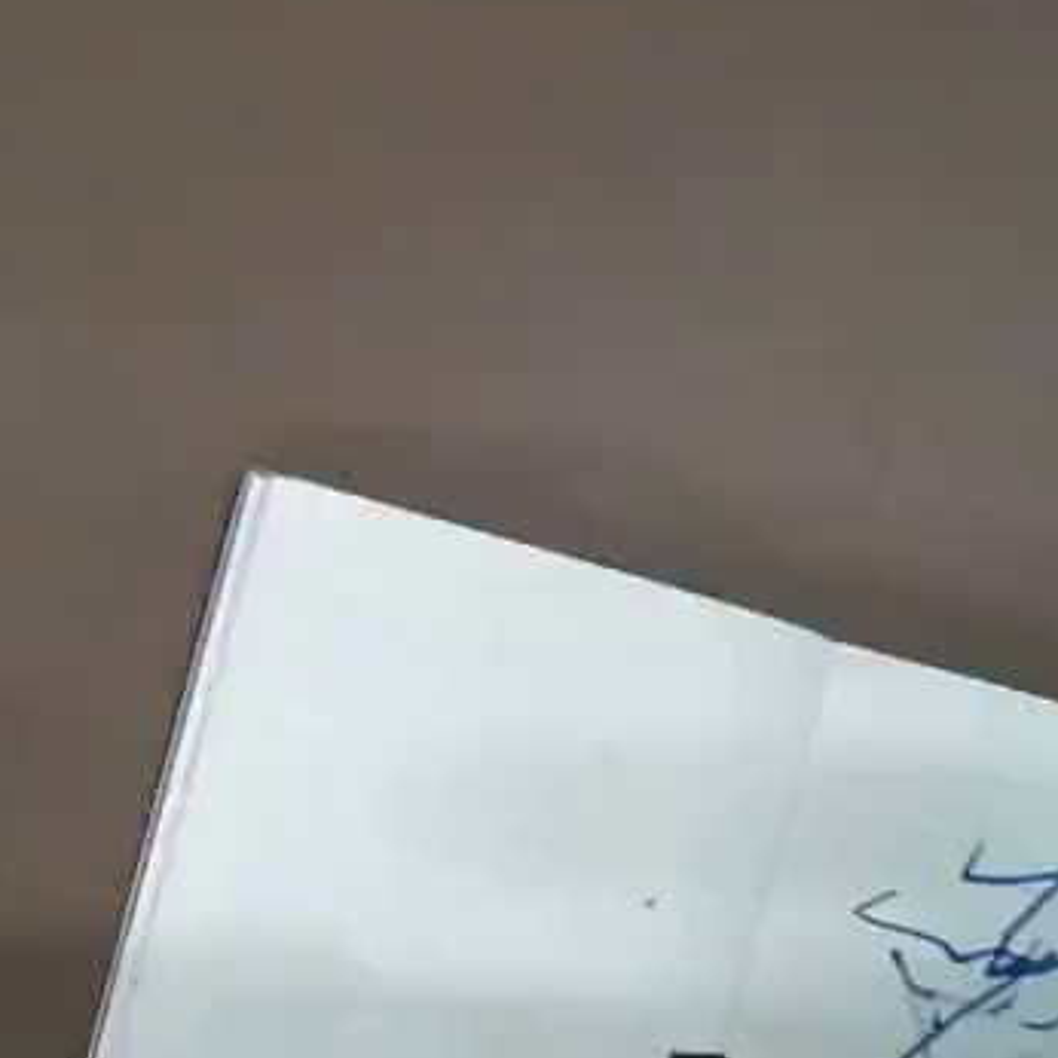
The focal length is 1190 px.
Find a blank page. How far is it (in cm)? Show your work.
Position in the image: (475, 946)
Opposite edges: (129, 906), (683, 1045)
Span in the image = sqrt((683 - 129)^2 + (1045 - 906)^2) = 571 px
True span ≈ 13.4 cm
Depth = focal length * true span / span in the image = 1190 * 13.4 / 571 = 27.9 cm
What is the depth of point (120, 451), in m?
0.266
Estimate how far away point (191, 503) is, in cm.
26.8
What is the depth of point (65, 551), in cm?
26.6
